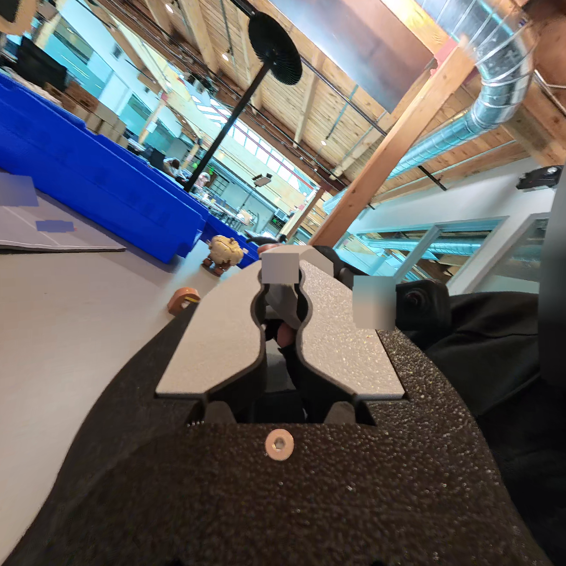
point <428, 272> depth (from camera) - 4.72 m
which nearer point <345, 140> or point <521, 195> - Point <521, 195>
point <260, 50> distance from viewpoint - 1.49 m
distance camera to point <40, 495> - 0.10 m
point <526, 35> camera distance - 1.32 m
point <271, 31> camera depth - 1.34 m
